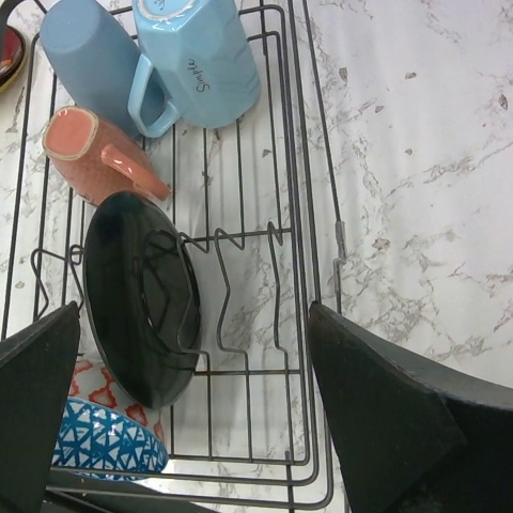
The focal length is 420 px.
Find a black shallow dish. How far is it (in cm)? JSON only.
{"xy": [141, 285], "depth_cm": 25.3}
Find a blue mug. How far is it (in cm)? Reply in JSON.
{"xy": [191, 40], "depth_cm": 28.3}
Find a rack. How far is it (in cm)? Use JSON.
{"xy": [248, 448], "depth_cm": 32.2}
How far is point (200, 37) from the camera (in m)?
0.28
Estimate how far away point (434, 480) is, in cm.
7.1
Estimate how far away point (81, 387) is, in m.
0.25
